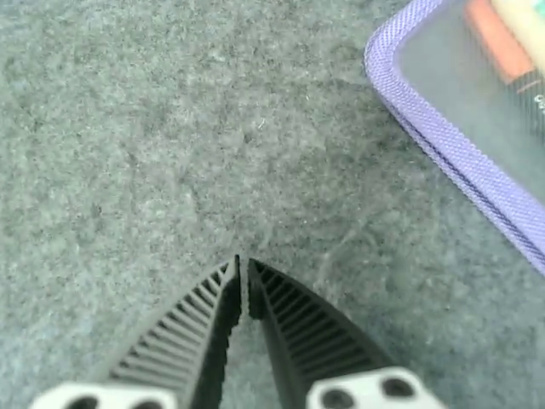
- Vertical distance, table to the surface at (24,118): 0.0 centimetres
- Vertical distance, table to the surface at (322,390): 7.5 centimetres
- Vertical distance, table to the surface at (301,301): 4.3 centimetres
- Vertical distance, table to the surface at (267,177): 0.0 centimetres
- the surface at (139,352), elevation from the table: 6.6 centimetres
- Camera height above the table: 15.5 centimetres
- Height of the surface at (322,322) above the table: 5.2 centimetres
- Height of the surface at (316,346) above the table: 5.9 centimetres
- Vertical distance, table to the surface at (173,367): 6.9 centimetres
